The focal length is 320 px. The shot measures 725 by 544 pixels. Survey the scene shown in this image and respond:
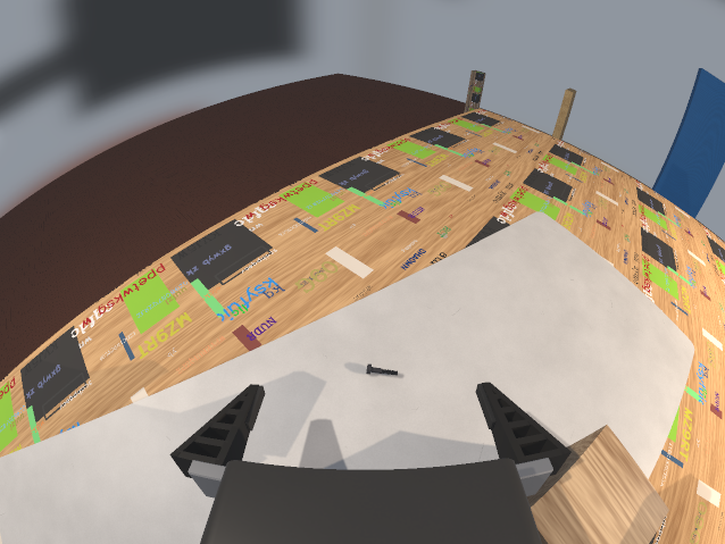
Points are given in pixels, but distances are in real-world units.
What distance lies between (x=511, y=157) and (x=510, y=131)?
0.132m

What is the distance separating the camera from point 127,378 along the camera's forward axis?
0.151 m

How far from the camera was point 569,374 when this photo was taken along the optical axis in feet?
0.542

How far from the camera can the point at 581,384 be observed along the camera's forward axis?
6.28 inches

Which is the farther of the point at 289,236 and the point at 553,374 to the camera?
the point at 289,236

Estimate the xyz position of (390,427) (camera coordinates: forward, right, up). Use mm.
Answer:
(146, 14, -78)

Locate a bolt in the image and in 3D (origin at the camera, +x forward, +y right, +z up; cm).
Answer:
[380, 370], at (16.5, 0.9, -5.3)

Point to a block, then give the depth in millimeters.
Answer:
[598,498], 79 millimeters

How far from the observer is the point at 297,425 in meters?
0.145

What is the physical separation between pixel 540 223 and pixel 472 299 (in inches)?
5.50

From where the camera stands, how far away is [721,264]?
10.35 inches

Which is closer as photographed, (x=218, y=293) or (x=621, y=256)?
(x=218, y=293)

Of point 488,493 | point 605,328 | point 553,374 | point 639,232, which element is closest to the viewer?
point 488,493

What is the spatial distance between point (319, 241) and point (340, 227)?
0.023 metres

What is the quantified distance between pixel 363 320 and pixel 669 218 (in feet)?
1.689

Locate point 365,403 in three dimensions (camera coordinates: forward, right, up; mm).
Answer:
(155, 1, -68)

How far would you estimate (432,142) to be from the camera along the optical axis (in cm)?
39.8

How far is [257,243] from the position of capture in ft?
0.788

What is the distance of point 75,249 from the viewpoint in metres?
1.602
